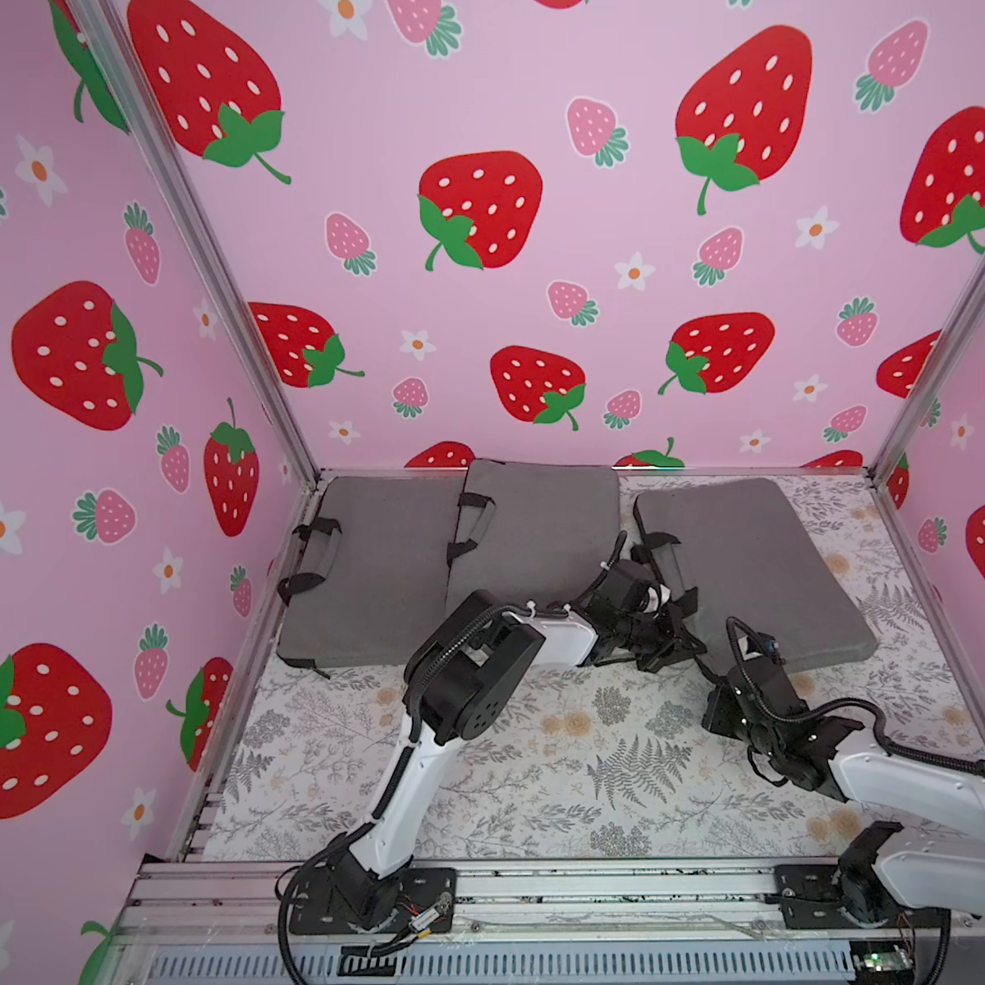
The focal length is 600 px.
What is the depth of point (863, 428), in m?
1.200
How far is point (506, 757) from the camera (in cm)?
87.4
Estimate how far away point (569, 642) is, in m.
0.727
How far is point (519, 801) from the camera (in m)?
0.835
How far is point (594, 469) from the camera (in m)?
1.213
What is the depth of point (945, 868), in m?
0.561
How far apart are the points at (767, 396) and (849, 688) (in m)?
0.544
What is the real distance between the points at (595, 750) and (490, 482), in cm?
55.1
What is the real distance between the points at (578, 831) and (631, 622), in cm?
29.2
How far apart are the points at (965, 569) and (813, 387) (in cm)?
40.9
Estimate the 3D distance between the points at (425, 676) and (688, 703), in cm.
48.3
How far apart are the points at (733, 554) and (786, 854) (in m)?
0.474
